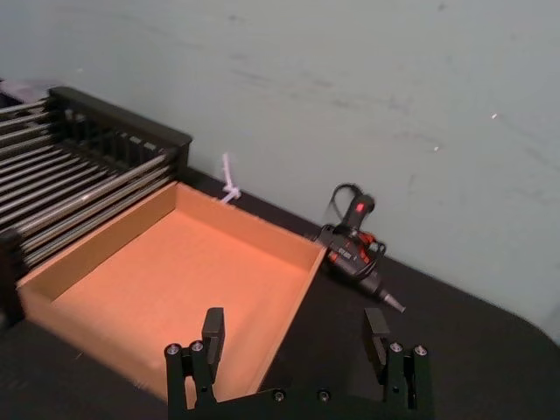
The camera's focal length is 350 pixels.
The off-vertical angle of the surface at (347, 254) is 57 degrees.
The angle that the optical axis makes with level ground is 34 degrees.
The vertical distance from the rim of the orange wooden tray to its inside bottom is 37 mm.
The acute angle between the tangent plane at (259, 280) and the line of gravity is 89 degrees.
